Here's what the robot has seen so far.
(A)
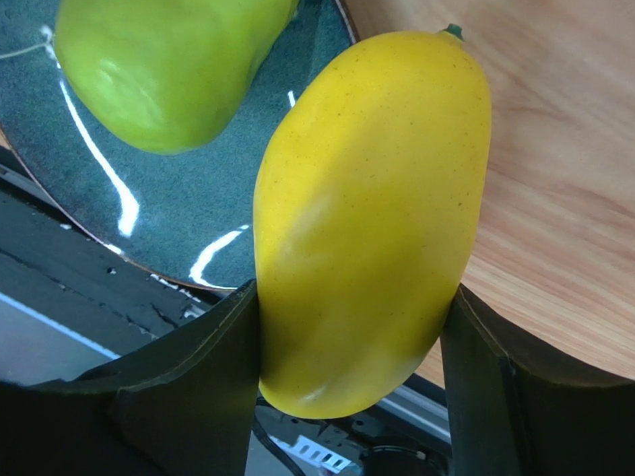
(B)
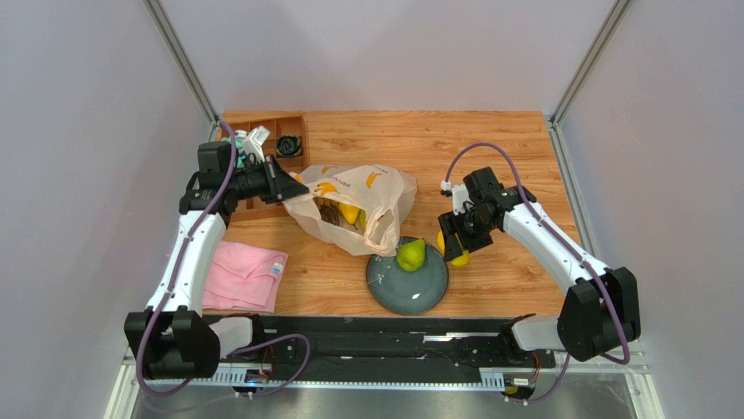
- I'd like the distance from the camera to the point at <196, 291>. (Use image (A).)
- 0.318 m
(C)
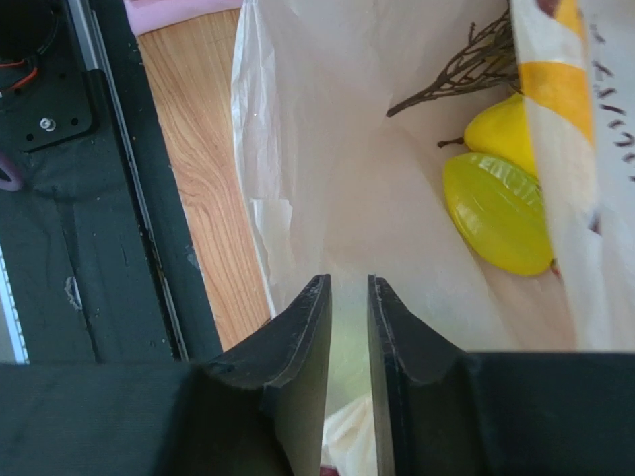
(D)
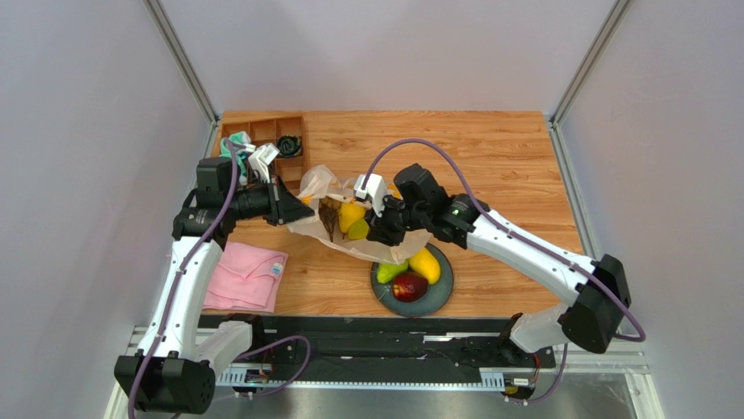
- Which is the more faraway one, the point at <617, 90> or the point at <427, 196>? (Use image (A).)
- The point at <617, 90>
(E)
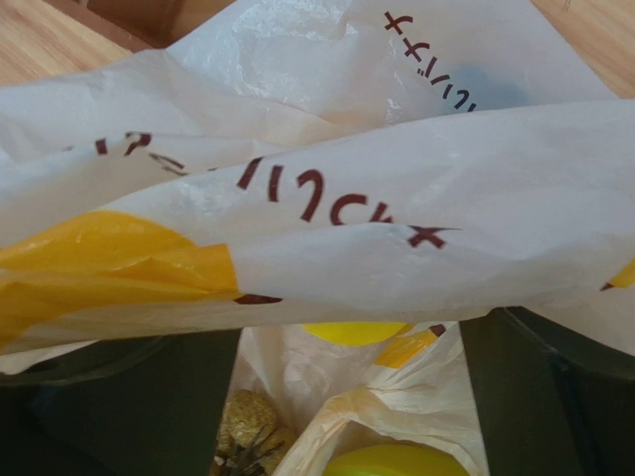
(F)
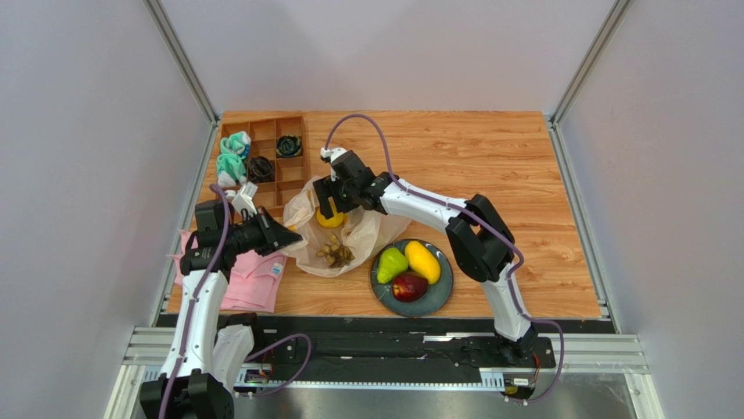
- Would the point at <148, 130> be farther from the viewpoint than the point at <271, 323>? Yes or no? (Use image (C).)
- Yes
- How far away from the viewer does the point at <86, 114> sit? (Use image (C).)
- 0.367 m
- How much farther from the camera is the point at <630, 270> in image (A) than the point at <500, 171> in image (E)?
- 0.108 m
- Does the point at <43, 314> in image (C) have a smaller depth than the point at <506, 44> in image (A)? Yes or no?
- No
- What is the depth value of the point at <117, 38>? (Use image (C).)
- 0.381 m
